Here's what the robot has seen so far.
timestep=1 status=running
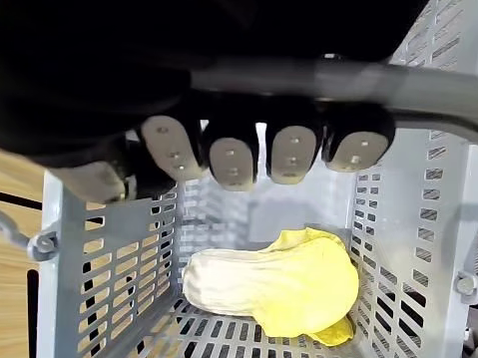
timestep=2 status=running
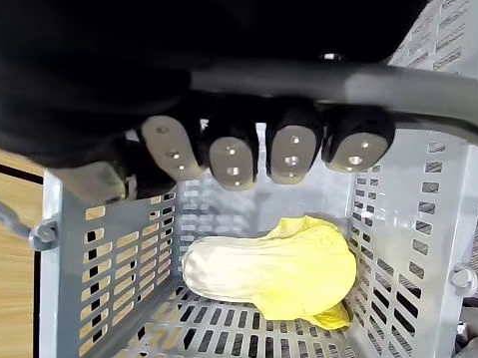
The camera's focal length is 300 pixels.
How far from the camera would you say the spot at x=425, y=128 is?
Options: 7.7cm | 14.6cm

7.7cm

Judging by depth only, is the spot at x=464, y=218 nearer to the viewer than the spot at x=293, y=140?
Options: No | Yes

No

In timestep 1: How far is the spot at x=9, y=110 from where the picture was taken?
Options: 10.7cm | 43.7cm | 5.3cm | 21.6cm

5.3cm

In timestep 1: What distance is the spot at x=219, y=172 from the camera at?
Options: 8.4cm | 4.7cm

8.4cm

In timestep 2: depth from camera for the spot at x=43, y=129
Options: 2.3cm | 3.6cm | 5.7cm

5.7cm

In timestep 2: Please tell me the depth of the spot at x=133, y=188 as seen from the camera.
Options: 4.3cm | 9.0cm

9.0cm

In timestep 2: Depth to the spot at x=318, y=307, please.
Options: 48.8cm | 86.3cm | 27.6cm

27.6cm

